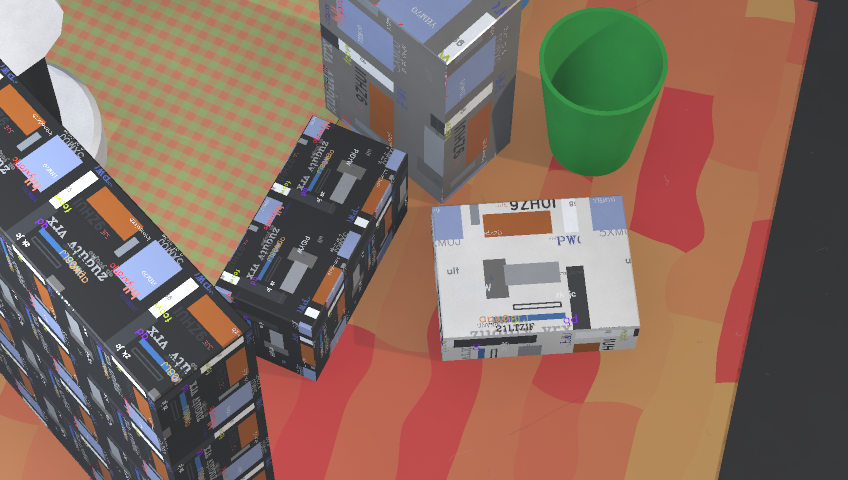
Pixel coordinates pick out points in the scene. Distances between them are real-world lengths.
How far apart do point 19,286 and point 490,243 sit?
1.110 feet

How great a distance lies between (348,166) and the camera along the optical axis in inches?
46.86

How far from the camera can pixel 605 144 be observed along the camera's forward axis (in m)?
1.224

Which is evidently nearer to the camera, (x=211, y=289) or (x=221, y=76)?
(x=211, y=289)

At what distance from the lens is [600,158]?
1.243m

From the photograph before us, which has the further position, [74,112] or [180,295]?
[74,112]

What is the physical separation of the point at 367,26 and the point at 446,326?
0.584ft

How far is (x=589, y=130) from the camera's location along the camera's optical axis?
120.7cm

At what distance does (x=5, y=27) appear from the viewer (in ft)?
3.538

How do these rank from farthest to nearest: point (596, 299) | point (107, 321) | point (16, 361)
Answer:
point (596, 299) > point (16, 361) > point (107, 321)

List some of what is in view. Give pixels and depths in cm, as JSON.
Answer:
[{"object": "box", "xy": [316, 244], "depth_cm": 116.6}]

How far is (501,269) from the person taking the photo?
1.201 metres

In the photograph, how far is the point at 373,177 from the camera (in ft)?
3.894

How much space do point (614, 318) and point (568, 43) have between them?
0.172 m

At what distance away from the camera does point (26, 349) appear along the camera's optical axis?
41.89 inches

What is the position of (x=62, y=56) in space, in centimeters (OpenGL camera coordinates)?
(-23.0, 11.7, -130.6)

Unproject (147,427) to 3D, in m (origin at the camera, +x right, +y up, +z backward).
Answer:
(-0.124, -0.084, -0.922)

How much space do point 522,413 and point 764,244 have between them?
18.7cm
